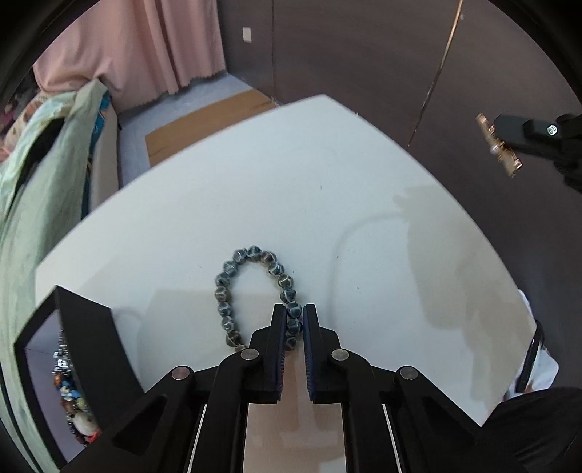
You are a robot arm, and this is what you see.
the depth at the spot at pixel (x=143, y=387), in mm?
About 107 mm.
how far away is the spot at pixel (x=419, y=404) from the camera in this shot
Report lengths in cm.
Close to 4.9 cm.
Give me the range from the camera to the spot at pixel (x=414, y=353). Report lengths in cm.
Somewhere near 11.9 cm.
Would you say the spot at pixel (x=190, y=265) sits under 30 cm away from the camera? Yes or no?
yes
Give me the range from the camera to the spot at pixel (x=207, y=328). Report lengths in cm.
Maybe 12.7 cm.
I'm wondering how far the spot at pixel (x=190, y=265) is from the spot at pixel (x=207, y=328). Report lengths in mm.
About 46 mm apart.
